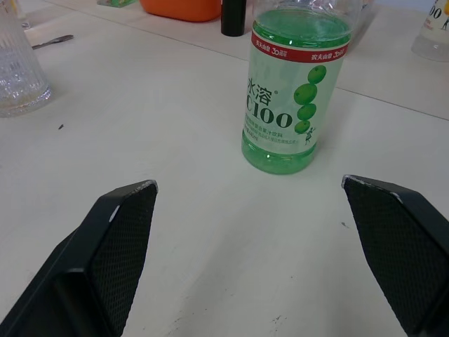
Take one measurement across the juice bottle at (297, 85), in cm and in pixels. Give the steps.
True size ≈ 5.7 cm
Edges: (247, 81), (333, 88)
Size in pixels = √((333 - 247)² + (88 - 81)²) = 86 px
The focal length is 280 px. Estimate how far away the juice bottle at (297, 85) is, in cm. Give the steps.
Depth = focal length × true size / size in pixels = 280 × 5.7 / 86 = 18.6 cm
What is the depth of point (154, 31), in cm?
43.1
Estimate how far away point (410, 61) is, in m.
0.379
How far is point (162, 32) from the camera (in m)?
0.429
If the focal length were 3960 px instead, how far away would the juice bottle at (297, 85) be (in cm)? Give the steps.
Depth = focal length × true size / size in pixels = 3960 × 5.7 / 86 = 262.5 cm
